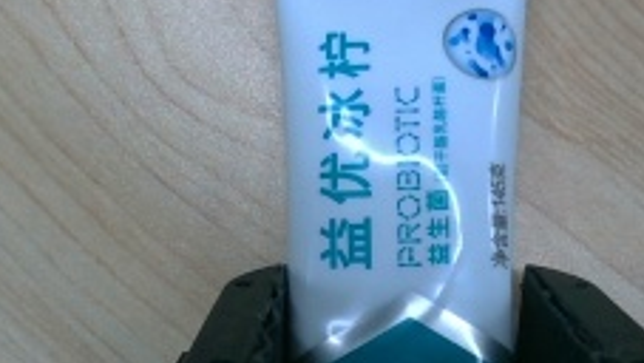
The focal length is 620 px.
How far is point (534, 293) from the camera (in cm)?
8.6
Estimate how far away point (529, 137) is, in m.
0.11
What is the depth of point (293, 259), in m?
0.09
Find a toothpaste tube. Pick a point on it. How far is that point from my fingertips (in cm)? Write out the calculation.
Where the fingertips would meet: at (402, 310), depth ≈ 11.2 cm
Toothpaste tube: at (401, 4), depth ≈ 8.5 cm
Ahead = object depth − fingertip depth = 8.5 − 11.2 = -2.7 cm
Right of the fingertips ≈ -0.2 cm
Down from the fingertips ≈ -4.4 cm
Total distance = √(ahead² + right² + down²) = √((-2.7)² + (-0.2)² + (-4.4)²) = 5.2 cm
